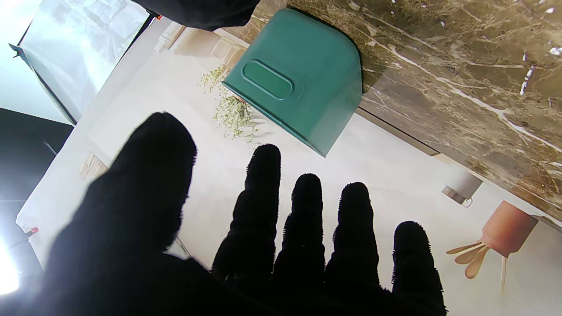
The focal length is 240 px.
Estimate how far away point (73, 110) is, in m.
1.948
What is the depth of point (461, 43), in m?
0.207
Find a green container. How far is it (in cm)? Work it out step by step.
Location: (295, 73)
Edges: (273, 120), (337, 30)
Apparent size = sqrt((337 - 273)^2 + (120 - 30)^2) = 110 px
Actual size ≈ 14.4 cm
Depth = focal length * actual size / apparent size = 240 * 14.4 / 110 = 31.4 cm
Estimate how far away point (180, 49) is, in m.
0.930
